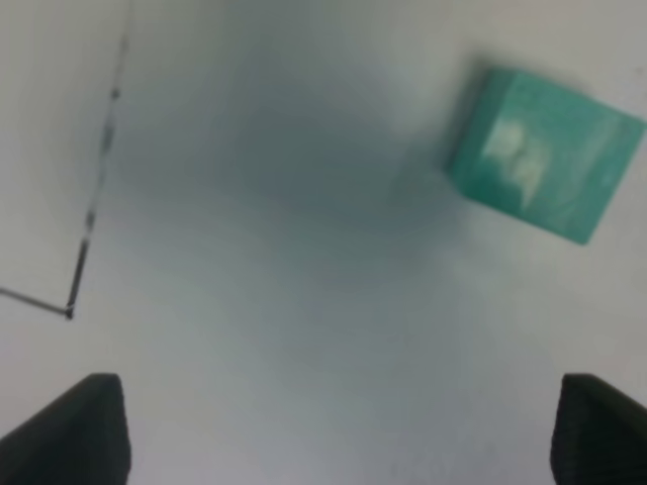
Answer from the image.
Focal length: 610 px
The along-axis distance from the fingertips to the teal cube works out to 74 millimetres.
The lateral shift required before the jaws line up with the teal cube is 60 millimetres right.
